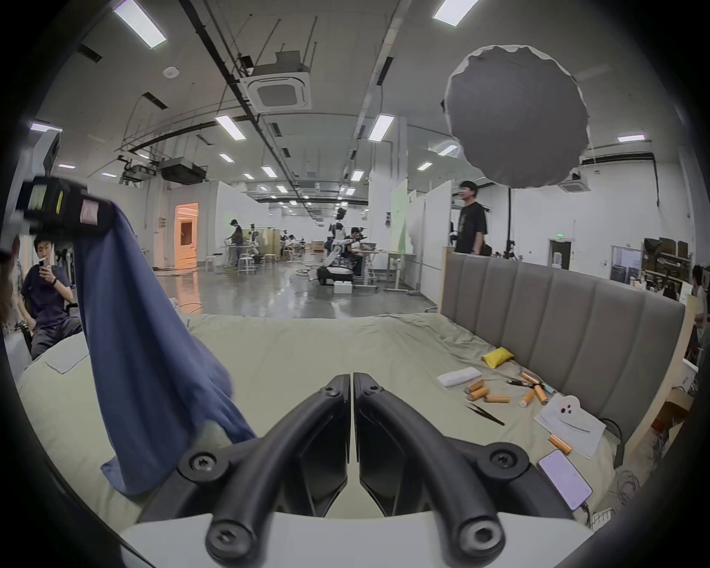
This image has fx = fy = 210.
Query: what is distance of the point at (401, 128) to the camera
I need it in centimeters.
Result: Estimated at 511.0 cm.
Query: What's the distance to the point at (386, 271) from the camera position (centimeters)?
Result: About 509.2 cm from the camera.
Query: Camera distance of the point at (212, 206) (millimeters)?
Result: The point at (212, 206) sits about 5509 mm away.
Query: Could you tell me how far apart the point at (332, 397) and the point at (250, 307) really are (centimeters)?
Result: Around 292.1 cm.
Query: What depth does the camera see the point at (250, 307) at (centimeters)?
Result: Its depth is about 261.8 cm.
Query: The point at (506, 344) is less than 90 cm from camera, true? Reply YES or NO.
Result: YES
